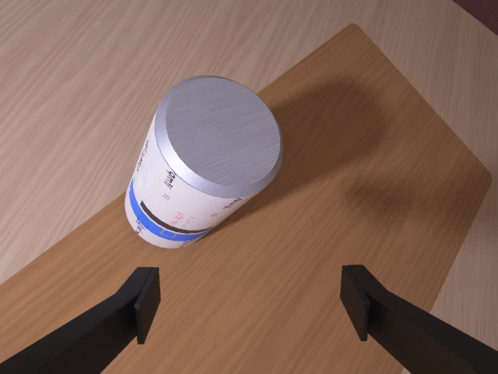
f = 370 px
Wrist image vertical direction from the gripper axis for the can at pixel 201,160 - up
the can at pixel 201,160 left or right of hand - left
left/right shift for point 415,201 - right 17.9 cm
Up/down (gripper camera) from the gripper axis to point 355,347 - down
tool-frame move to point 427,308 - right 17.0 cm, then down 13.1 cm, then forward 18.8 cm
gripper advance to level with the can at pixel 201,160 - 4.6 cm
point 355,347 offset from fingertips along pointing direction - 14.2 cm
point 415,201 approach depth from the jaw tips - 25.4 cm
